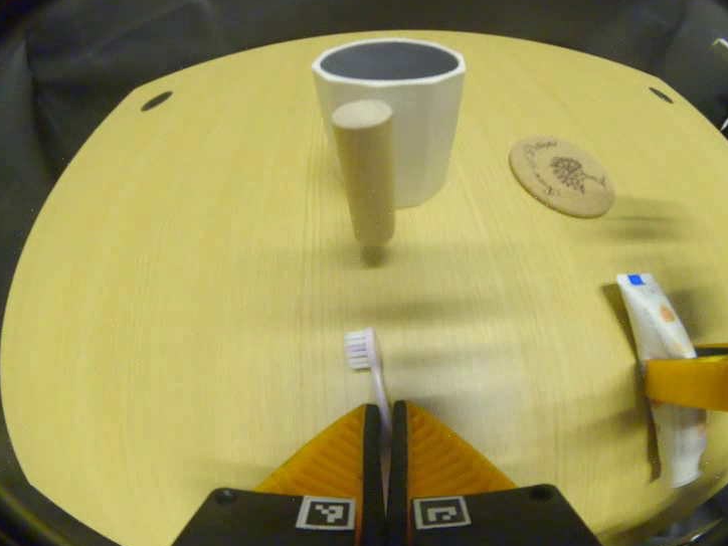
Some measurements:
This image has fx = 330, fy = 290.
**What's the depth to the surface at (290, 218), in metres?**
Approx. 0.248 metres.

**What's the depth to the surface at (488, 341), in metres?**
Approx. 0.194 metres.

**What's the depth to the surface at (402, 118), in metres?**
Approx. 0.172 metres.

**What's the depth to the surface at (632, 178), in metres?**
Approx. 0.240 metres.

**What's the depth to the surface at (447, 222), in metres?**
Approx. 0.237 metres.

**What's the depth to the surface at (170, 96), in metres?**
Approx. 0.406 metres.

